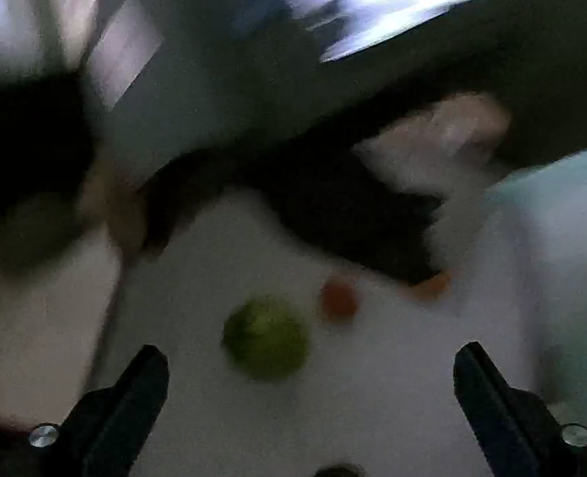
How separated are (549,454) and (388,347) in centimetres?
25.7

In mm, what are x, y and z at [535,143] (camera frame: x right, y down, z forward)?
(550, -220, 826)

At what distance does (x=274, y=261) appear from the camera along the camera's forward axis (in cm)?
36.1

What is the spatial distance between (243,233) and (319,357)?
13.1 centimetres

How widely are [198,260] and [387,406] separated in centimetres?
19.6

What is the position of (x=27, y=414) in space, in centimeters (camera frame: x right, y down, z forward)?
(-24.9, 16.1, 30.6)

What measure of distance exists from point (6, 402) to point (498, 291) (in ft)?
1.547

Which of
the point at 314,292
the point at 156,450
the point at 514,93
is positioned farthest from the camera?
the point at 514,93

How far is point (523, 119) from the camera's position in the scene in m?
0.841

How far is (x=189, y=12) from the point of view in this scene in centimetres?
9.3

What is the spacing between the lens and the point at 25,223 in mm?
143

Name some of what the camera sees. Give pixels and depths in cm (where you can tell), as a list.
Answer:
- orange (431,290)
- red tomato (338,298): 34.3 cm
- green apple (267,339): 31.9 cm

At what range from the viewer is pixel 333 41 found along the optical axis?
9.5 cm

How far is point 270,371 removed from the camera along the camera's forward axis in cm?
30.5

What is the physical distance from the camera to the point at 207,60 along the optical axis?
8.9 centimetres

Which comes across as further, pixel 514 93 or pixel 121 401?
pixel 514 93

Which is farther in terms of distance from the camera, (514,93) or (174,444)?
(514,93)

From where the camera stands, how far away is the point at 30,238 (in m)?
0.147
